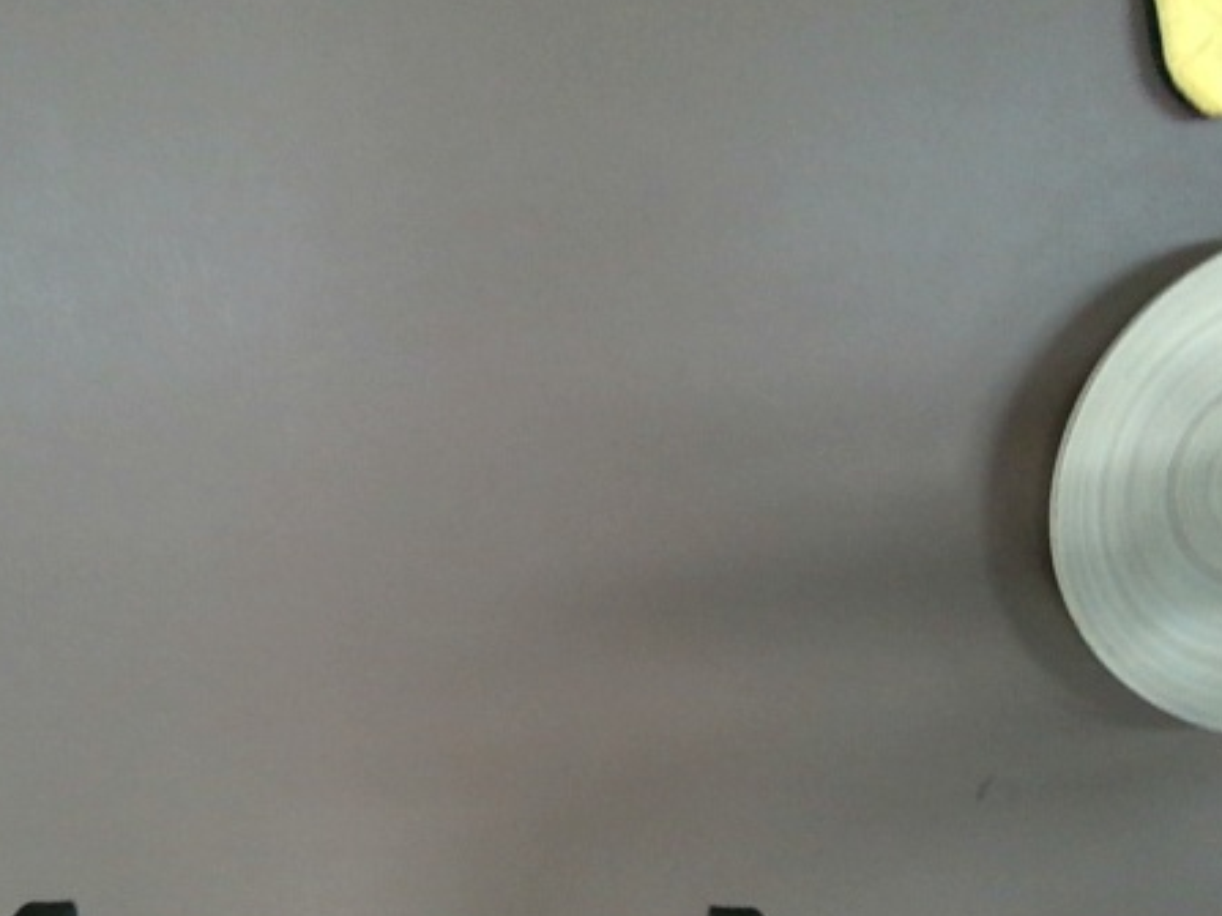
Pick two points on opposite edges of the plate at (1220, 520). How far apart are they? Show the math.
Physical size ≈ 26.8 cm
Edge pixels: (1187, 274), (1187, 720)
Size in pixels = 720 − 274 = 446 px
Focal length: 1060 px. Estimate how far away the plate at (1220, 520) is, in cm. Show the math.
Distance from the camera = focal length × physical size / size in pixels = 1060 × 26.8 / 446 = 63.7 cm
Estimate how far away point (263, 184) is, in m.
0.60
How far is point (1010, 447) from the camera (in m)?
0.64
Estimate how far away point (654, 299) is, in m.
0.61
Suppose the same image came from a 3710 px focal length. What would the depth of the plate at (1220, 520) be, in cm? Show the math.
Distance from the camera = focal length × physical size / size in pixels = 3710 × 26.8 / 446 = 222.9 cm
